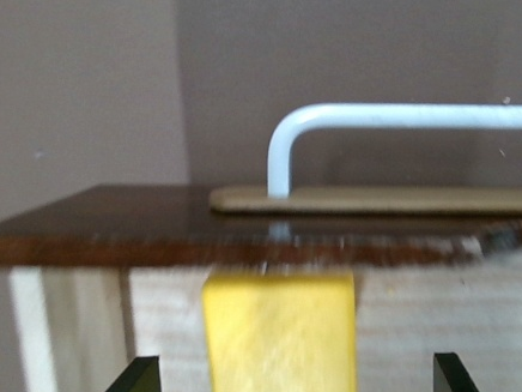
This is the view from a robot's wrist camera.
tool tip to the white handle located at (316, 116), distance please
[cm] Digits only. 8.6
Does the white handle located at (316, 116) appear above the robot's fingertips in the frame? yes
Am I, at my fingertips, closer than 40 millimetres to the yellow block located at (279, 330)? yes
